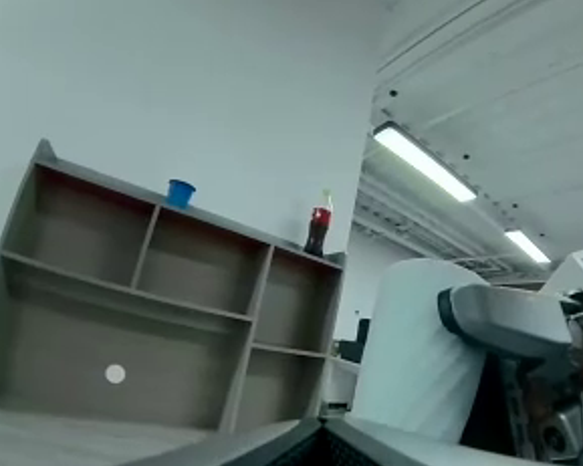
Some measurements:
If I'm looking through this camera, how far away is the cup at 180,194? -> 77.6 centimetres
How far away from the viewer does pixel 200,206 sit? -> 90.5 centimetres
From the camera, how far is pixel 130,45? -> 87.9 centimetres
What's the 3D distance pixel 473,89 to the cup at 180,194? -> 225.3 centimetres
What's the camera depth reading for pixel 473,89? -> 198.2 centimetres
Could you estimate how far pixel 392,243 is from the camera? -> 484.8 centimetres
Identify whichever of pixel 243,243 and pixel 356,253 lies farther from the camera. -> pixel 356,253
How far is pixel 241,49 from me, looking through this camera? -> 106.7 centimetres
